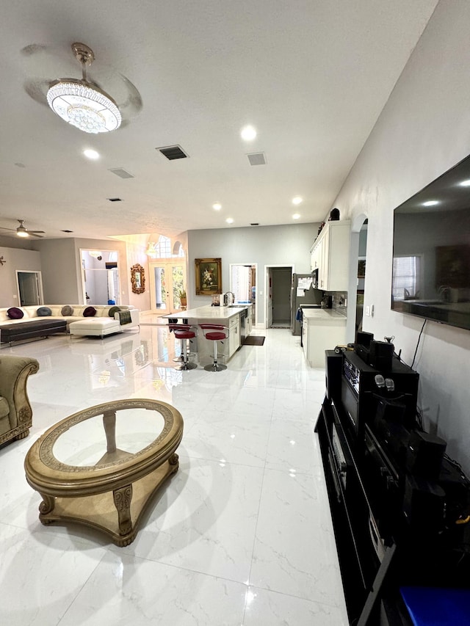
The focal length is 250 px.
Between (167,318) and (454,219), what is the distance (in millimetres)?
4557

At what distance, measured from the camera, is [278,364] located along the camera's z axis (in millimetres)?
4777

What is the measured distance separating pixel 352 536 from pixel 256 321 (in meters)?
7.30

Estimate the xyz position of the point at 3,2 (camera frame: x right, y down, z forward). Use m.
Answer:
(-1.42, -1.90, 1.54)

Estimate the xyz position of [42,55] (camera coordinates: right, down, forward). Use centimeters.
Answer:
(-146, -195, 190)

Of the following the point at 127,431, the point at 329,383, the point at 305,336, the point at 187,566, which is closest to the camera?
the point at 187,566

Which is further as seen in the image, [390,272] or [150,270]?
[150,270]

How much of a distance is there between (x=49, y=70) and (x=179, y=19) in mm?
1200

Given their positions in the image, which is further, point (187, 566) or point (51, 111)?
point (51, 111)

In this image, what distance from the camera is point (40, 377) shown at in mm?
4227

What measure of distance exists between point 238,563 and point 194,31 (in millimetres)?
3386

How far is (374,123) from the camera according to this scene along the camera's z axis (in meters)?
2.73

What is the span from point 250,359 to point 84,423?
311 cm

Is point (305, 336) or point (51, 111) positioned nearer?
point (51, 111)

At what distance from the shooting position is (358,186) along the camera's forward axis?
11.2ft

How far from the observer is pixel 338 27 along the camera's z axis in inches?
67.9

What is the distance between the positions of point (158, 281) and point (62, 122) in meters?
9.51

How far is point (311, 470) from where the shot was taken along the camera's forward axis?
2.05 meters

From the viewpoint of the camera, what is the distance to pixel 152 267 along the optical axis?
1189cm

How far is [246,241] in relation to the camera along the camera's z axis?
8164 mm

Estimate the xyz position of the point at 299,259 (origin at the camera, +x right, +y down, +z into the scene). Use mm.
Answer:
(2014, -1680, 7855)

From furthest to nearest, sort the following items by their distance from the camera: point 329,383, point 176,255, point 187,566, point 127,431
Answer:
1. point 176,255
2. point 127,431
3. point 329,383
4. point 187,566

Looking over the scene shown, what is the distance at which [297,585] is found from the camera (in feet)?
4.20
